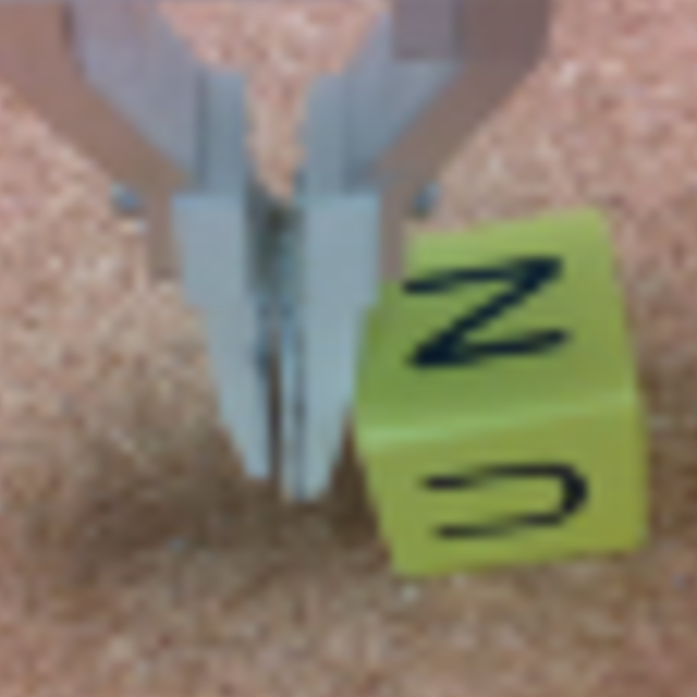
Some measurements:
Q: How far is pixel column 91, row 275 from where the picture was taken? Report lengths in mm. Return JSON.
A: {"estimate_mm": 235}
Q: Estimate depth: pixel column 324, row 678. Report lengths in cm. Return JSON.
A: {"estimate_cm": 17.5}
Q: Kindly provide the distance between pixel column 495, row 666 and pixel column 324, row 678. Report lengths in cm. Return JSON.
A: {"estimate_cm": 2.3}
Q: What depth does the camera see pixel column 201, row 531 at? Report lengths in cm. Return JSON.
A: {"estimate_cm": 19.4}
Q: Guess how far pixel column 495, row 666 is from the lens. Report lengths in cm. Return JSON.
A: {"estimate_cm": 17.1}
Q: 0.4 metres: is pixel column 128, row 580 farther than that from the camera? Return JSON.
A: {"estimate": false}
